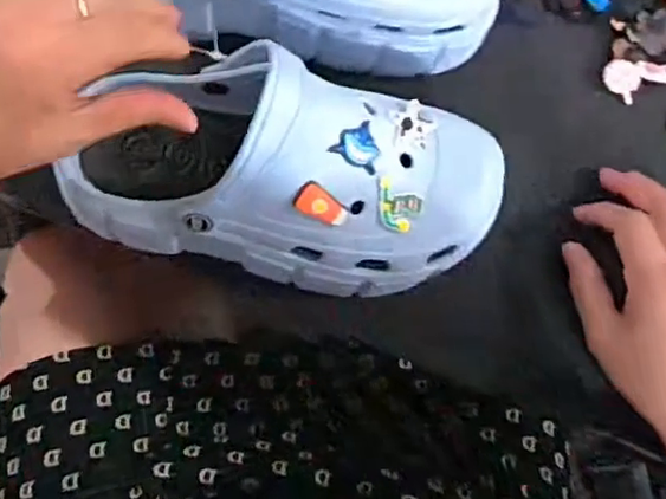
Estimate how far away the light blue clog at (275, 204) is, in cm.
38.5
